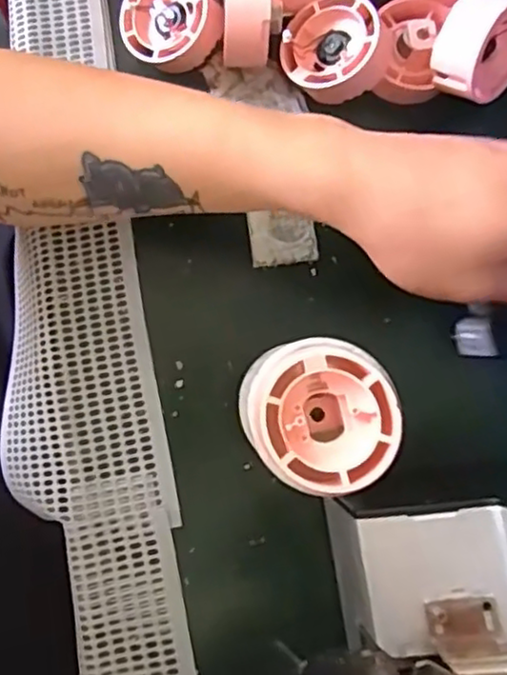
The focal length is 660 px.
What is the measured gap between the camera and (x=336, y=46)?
0.351 metres

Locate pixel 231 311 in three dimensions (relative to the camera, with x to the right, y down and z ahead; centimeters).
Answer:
(-1.6, -1.8, 36.7)

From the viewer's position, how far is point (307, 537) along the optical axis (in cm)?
36.1

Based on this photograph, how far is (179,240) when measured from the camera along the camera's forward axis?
367 mm

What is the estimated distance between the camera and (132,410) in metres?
0.360

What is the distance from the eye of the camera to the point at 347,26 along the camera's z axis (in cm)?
35.3

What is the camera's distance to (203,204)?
0.303 meters

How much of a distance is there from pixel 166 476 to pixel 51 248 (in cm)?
13.5

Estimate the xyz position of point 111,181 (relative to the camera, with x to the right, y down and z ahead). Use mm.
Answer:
(-68, -75, 294)

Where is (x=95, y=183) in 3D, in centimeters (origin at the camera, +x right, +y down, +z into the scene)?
(-7.6, -7.4, 29.5)

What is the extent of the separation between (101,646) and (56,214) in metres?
0.216

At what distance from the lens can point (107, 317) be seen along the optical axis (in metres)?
0.356

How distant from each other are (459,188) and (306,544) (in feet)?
0.637

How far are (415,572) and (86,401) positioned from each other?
0.179m

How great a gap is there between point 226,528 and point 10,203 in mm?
198

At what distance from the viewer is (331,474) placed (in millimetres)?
282

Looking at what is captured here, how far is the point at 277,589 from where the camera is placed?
1.184ft
